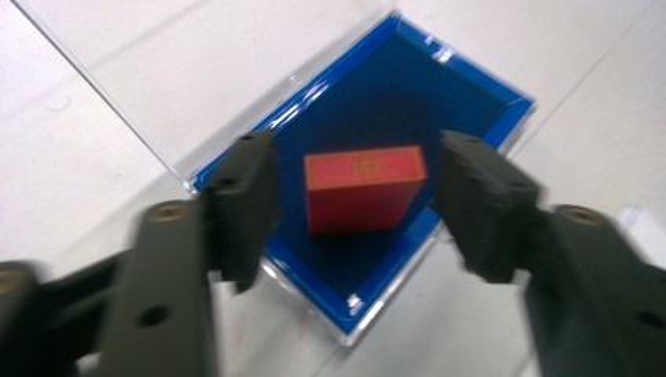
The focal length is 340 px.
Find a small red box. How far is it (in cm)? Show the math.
Pixel: (363, 186)
Opposite edges: (307, 194), (422, 186)
Apparent span = √((422 − 307)² + (194 − 186)²) = 115 px
Actual span ≈ 3.3 cm
Depth = focal length × actual span / apparent span = 340 × 3.3 / 115 = 9.8 cm
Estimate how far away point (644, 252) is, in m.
0.142
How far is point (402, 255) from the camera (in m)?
0.125
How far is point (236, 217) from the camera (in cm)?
7.3
